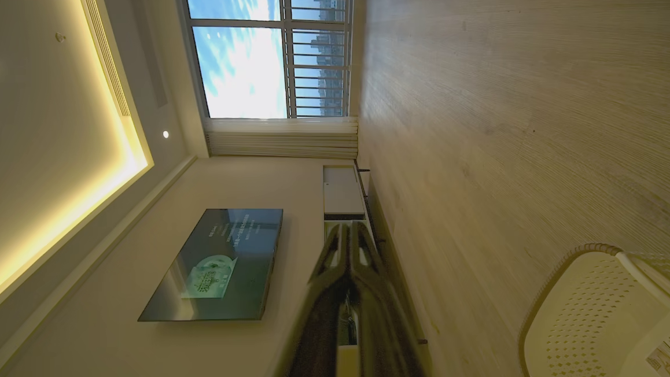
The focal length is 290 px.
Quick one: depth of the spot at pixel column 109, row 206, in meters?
2.746 meters.
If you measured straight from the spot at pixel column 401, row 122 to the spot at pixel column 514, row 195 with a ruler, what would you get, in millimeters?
1163 millimeters.
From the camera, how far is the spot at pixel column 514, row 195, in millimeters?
732 millimeters.
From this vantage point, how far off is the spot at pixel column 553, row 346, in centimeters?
46.0 centimeters.
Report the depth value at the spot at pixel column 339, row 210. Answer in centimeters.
223.0 centimeters.
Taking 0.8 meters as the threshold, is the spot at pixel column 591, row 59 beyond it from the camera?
No.
